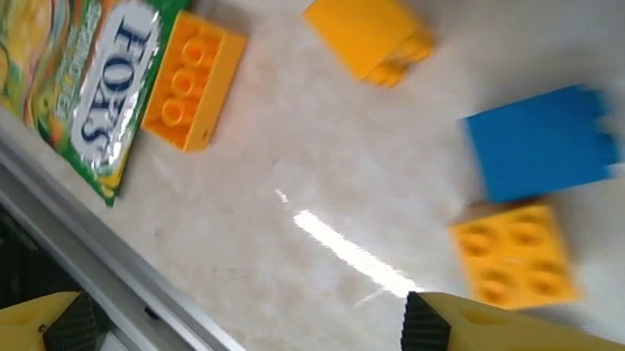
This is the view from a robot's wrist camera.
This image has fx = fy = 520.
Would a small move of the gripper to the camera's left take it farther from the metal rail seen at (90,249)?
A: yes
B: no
B

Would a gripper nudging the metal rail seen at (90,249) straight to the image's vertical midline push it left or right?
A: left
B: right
B

